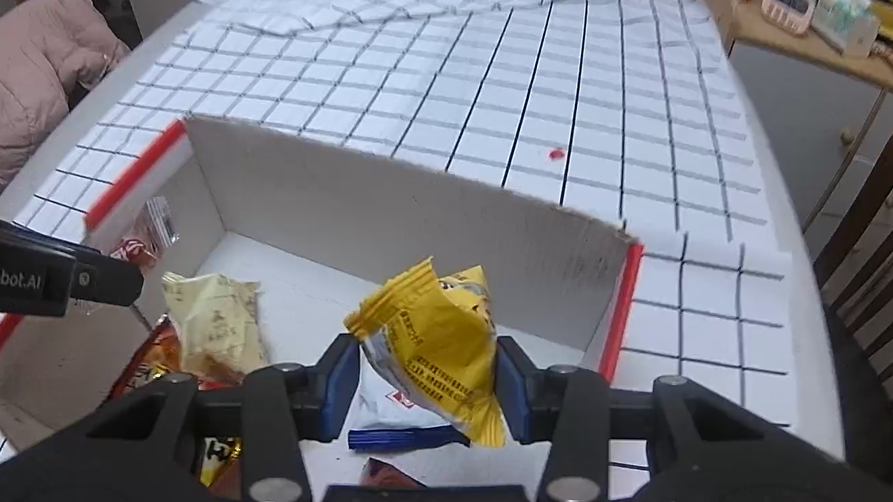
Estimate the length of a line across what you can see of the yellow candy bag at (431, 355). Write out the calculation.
Real size ≈ 3.4 cm
Edge pixels: (370, 361), (495, 350)
Size in pixels = √((495 - 370)² + (361 - 350)²) = 125 px
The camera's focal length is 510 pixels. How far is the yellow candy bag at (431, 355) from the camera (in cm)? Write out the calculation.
Depth = focal length · real size / size in pixels = 510 · 3.4 / 125 = 13.9 cm
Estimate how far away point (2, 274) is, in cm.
9.1
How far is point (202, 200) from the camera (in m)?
0.329
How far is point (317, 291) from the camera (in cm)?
33.0
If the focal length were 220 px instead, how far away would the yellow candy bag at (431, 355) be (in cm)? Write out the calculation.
Depth = focal length · real size / size in pixels = 220 · 3.4 / 125 = 6.0 cm
